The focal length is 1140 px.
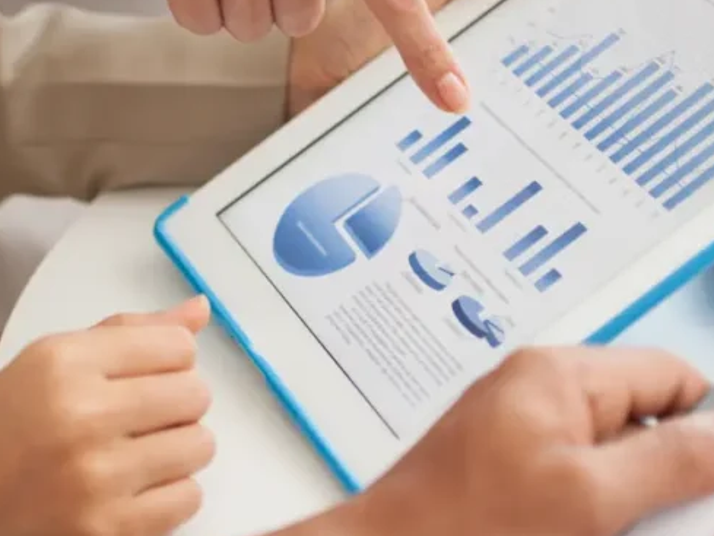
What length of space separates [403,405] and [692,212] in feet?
0.44

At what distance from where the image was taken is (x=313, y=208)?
512mm

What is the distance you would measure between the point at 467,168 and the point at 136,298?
16 cm

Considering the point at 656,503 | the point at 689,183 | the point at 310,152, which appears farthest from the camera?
the point at 310,152

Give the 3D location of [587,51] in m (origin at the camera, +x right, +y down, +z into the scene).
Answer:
(0.10, -0.09, 0.50)

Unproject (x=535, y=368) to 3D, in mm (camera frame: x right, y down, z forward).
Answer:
(57, 32, 365)

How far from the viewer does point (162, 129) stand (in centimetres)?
57

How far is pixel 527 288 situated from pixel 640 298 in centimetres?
4

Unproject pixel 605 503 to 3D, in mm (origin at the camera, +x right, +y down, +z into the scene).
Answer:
(71, 67, 329)

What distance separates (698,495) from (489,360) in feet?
0.39

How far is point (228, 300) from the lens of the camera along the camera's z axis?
0.50 metres

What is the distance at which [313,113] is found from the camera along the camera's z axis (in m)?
0.54

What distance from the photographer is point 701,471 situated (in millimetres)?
332

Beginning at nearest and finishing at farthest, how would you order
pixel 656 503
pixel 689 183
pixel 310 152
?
pixel 656 503, pixel 689 183, pixel 310 152

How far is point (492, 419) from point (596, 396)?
0.11 feet

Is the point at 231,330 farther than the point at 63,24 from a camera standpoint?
No

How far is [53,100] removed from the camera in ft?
1.93

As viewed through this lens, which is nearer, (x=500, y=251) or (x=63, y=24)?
(x=500, y=251)

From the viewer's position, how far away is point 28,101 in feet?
1.93

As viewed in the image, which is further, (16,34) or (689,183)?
(16,34)

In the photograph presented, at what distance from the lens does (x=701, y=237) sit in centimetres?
43

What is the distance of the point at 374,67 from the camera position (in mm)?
547

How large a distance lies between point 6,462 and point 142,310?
0.11 m
